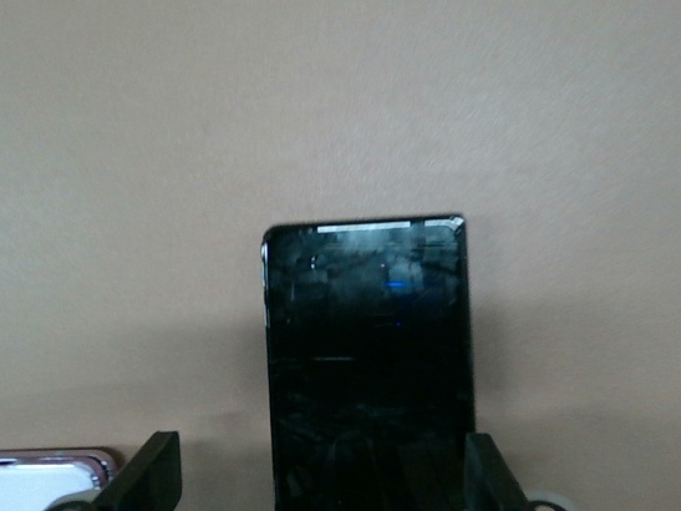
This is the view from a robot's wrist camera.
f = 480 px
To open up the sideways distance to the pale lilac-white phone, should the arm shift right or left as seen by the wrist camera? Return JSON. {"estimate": "right"}
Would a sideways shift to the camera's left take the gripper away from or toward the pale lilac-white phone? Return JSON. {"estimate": "toward"}
